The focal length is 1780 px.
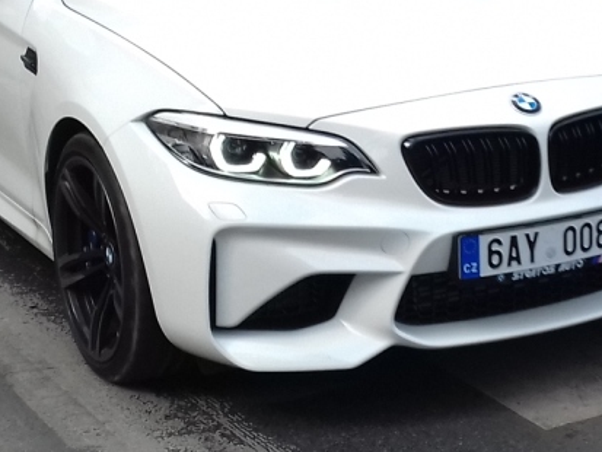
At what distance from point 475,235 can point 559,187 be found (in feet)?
0.98

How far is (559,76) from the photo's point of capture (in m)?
4.73

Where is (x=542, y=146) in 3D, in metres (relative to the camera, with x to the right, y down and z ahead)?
(0.63, -0.21, 4.58)

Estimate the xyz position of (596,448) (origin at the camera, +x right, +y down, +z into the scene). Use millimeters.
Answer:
(755, 567, 4526)

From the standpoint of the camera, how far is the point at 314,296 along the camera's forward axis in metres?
4.63

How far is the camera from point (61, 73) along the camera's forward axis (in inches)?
204

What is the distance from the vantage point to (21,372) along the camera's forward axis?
5.30 meters

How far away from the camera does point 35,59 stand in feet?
17.7

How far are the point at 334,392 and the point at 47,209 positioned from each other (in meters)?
1.07

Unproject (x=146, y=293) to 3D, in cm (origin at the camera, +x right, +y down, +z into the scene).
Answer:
(-41, 18, 476)

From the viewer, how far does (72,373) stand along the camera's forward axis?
17.2 ft

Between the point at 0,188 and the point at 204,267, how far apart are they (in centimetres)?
164

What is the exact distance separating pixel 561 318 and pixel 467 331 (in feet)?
0.94

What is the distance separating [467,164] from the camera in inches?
179

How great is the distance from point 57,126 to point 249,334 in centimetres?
98

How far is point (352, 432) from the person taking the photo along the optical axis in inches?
186

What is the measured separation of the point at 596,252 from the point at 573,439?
501 millimetres

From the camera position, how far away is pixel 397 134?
14.6 feet
